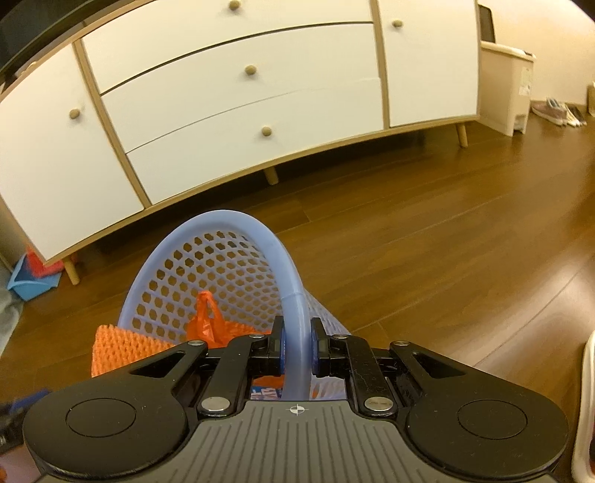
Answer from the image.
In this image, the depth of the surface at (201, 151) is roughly 60.7 cm.
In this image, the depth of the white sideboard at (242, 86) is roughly 54.7 cm.
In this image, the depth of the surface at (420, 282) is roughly 47.9 cm.
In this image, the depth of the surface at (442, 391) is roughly 5.3 cm.
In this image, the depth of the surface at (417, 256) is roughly 53.0 cm.
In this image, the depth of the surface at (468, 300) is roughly 41.8 cm.
